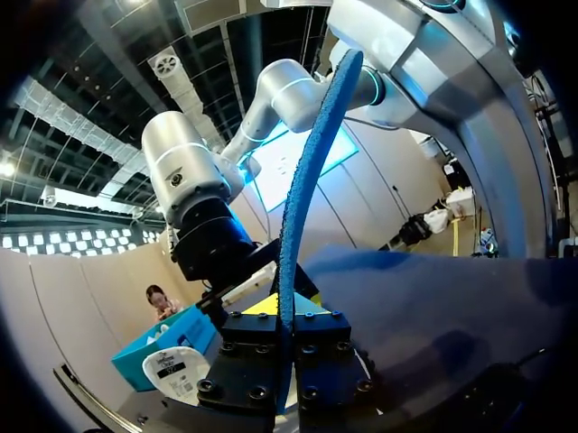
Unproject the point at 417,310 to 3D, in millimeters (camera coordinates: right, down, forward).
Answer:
(195, 135, 214)

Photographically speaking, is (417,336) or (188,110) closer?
(417,336)

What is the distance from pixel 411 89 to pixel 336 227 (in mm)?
1960

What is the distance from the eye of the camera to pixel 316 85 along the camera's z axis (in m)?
0.339

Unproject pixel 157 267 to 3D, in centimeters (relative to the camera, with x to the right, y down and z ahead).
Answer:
(-188.0, 67.3, 224.4)

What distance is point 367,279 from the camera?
41.8 centimetres

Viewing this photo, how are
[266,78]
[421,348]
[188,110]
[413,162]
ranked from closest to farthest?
[421,348] < [266,78] < [413,162] < [188,110]

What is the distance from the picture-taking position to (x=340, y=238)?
220.1 cm

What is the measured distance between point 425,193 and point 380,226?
88.4 cm

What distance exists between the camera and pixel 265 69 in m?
0.338

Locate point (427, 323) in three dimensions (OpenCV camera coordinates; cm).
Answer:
(18.9, 13.8, 17.7)

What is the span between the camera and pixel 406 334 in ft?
0.619

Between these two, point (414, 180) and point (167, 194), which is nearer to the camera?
point (167, 194)

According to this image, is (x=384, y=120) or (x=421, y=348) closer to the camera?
(x=421, y=348)

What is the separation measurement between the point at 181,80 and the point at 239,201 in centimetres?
349.4

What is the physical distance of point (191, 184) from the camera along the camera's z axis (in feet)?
0.623

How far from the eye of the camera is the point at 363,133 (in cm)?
217.9

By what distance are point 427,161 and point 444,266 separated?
2.706 m

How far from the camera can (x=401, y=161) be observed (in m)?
2.151

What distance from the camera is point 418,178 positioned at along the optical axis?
6.998 feet

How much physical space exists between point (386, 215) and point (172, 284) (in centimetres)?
308.4

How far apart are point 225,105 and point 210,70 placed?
1.416 metres

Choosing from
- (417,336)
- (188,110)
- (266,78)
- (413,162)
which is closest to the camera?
(417,336)
